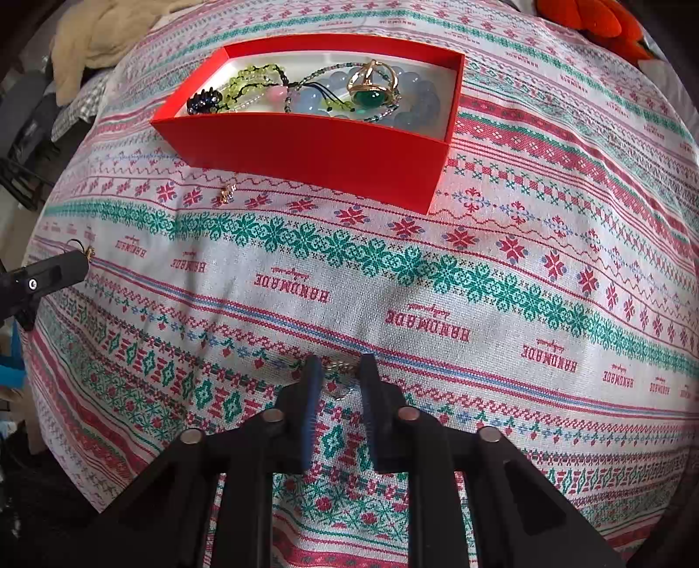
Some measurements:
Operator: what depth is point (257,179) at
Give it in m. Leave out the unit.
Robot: 0.163
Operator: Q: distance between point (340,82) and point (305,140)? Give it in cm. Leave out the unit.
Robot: 5.2
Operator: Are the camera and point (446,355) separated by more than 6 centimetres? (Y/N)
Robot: Y
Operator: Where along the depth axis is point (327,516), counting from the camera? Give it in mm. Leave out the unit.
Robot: 101
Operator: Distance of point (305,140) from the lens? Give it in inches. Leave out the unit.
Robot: 4.6
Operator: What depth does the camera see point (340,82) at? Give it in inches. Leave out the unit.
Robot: 4.8
